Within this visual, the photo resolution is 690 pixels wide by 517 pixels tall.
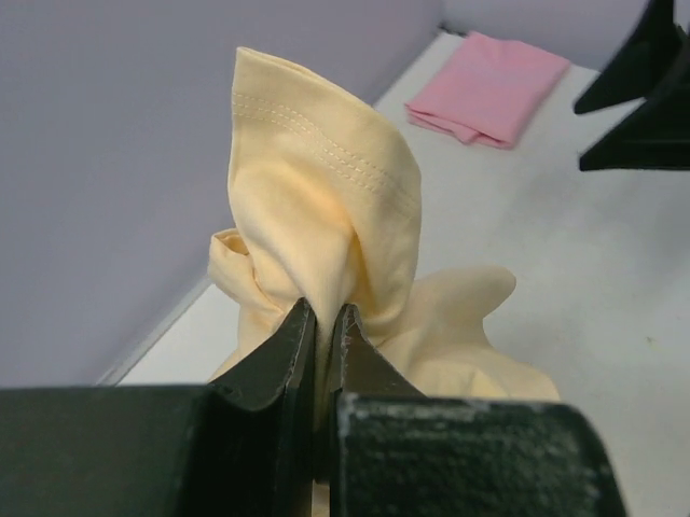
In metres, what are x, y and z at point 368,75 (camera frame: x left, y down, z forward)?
(-0.050, -0.368, 0.829)

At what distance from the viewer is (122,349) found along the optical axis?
2.373ft

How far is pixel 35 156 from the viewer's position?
479 mm

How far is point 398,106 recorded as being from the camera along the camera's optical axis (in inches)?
33.05

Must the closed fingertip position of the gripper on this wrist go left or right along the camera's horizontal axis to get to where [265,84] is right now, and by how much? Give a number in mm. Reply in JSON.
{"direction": "left", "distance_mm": 19}

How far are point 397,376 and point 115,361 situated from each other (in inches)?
30.33

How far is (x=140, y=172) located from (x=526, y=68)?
68.2 cm

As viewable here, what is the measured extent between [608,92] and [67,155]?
588 millimetres

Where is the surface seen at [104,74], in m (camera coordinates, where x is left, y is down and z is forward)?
(0.278, -0.220, 0.488)

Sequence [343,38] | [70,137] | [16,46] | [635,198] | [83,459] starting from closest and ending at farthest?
[83,459] < [16,46] < [70,137] < [635,198] < [343,38]

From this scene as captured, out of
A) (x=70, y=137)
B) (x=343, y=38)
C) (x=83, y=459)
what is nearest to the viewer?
(x=83, y=459)

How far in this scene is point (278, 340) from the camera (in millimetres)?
104

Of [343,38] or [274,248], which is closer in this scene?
[274,248]

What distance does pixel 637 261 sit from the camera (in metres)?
0.575

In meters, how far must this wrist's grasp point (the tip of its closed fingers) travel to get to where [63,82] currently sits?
0.487

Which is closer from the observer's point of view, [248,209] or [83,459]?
[83,459]

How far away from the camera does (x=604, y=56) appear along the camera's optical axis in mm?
769

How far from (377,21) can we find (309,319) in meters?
0.802

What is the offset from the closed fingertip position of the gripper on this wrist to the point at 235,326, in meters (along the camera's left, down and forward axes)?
(0.171, 0.087, 0.548)

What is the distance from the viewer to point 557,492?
0.029 m

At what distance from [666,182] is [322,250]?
0.695 m

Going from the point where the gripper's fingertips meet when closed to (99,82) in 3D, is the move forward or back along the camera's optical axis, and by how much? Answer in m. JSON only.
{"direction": "forward", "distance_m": 0.339}

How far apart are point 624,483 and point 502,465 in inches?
22.77

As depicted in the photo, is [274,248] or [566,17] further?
[566,17]

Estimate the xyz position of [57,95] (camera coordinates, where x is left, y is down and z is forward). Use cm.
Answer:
(31.6, -18.6, 46.4)

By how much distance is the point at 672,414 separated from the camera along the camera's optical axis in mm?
484

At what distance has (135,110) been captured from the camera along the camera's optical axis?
0.535 m
